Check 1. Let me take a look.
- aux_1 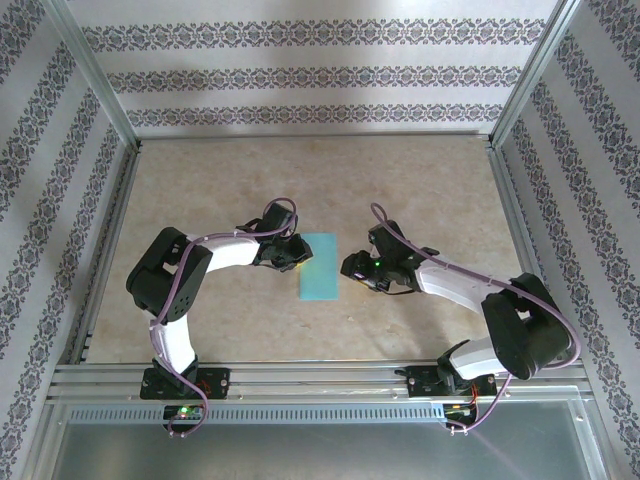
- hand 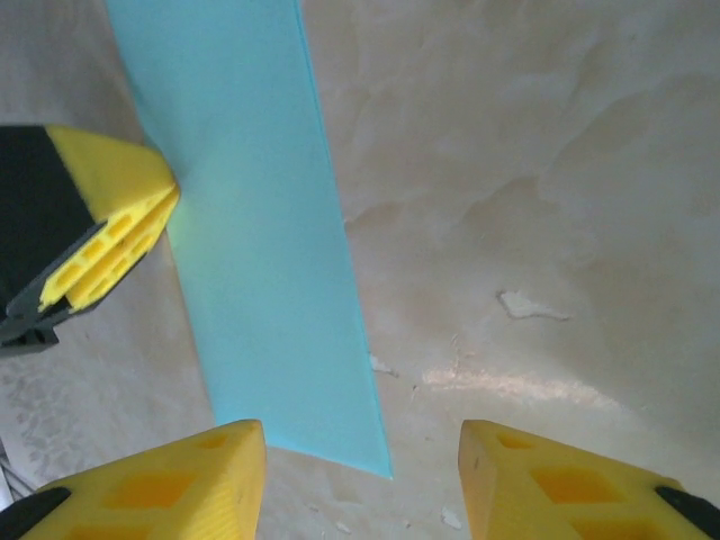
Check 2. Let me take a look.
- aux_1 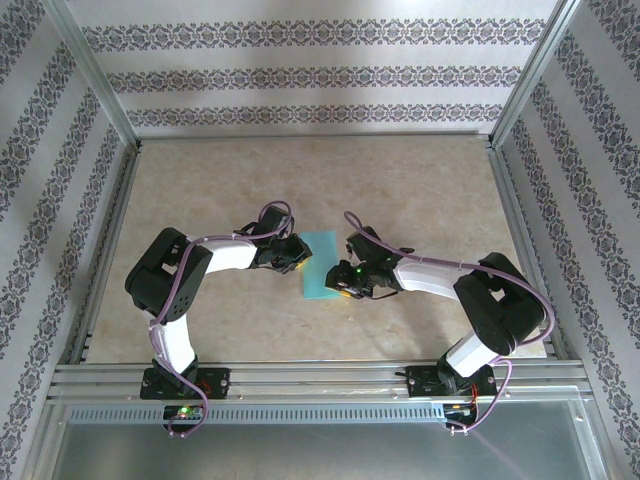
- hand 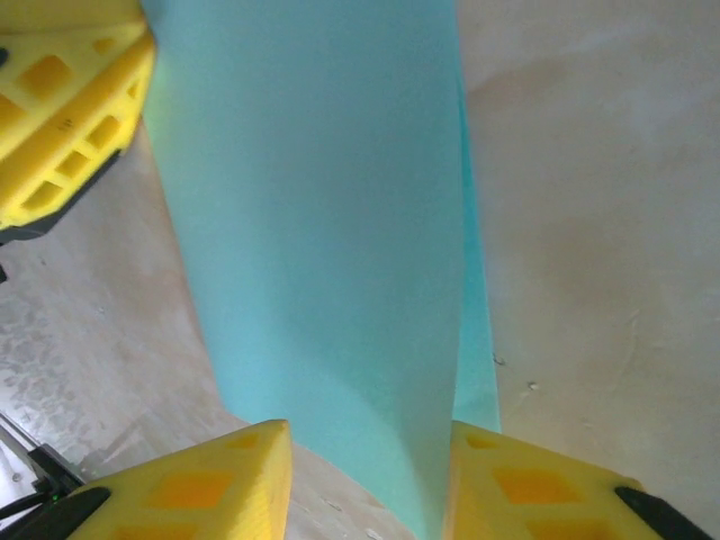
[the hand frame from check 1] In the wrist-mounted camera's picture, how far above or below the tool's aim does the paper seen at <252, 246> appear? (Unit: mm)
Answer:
up 11
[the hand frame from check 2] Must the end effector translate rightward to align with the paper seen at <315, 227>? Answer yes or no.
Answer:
No.
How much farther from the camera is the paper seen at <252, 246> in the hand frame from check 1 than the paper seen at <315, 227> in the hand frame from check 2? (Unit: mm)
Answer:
60
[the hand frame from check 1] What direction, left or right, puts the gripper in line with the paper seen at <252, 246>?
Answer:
left
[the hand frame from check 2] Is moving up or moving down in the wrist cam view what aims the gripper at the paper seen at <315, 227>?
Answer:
up
